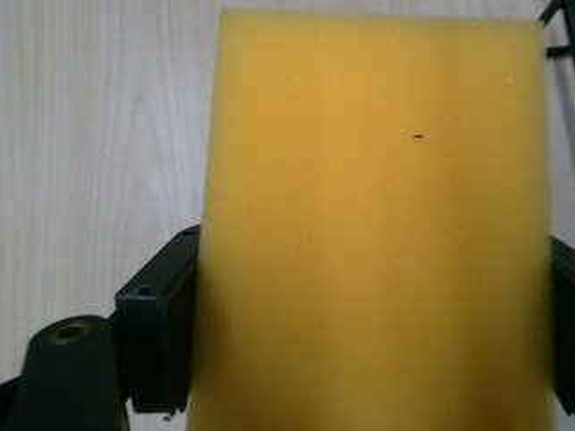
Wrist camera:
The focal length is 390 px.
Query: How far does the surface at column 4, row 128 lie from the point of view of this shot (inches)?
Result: 7.5
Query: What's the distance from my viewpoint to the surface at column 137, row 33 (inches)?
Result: 7.5
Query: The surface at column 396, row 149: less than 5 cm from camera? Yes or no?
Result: no
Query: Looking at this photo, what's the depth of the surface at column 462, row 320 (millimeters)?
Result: 62
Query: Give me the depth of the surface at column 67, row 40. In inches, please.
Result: 7.7
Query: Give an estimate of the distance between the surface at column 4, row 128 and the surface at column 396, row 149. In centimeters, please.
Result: 19.7
